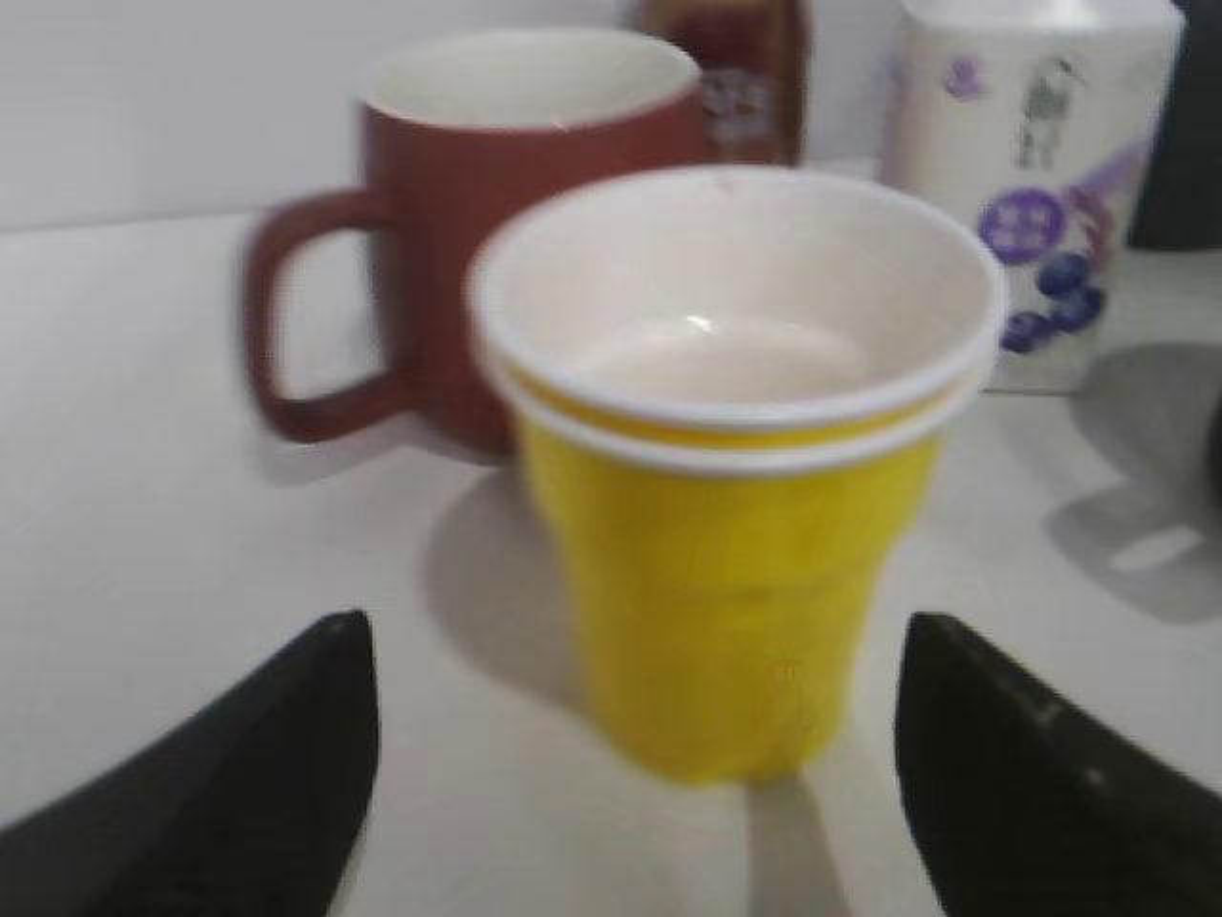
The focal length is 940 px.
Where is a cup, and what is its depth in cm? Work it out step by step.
Location: (732, 354)
Edge pixels: (584, 664), (795, 172)
Span in pixels = √((795 - 584)² + (664 - 172)²) = 535 px
Real span ≈ 8.8 cm
Distance from the camera = focal length · real span / span in pixels = 940 · 8.8 / 535 = 15.5 cm
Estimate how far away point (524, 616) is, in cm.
18.7
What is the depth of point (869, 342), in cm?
14.6
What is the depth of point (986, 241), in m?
0.22
